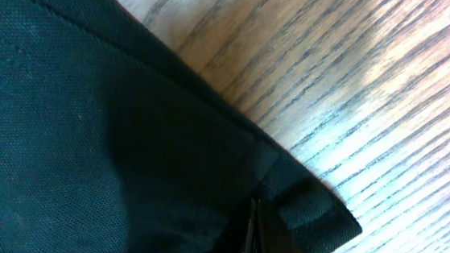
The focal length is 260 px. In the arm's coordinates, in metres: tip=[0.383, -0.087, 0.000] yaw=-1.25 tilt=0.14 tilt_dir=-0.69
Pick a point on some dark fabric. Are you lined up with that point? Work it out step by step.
Dark fabric: pixel (137, 163)
Spot straight below the gripper: (253, 201)
Error right in the image ≈ -0.040 m
Error up in the image ≈ 0.019 m
Image right, in the arm's axes = (cos(yaw), sin(yaw)) = (cos(-1.25), sin(-1.25)) = (0.315, -0.949)
Image up, in the arm's axes = (-sin(yaw), cos(yaw)) = (0.949, 0.315)
Move = error right × image right + error up × image up = -0.040 × (0.315, -0.949) + 0.019 × (0.949, 0.315) = (0.005, 0.044) m
New position = tip + move = (0.383, -0.087) + (0.005, 0.044) = (0.388, -0.043) m
Distance to move = √(0.005² + 0.044²) = 0.044 m
Lined up (within 0.02 m)? 0.044 ≥ 0.02, so no
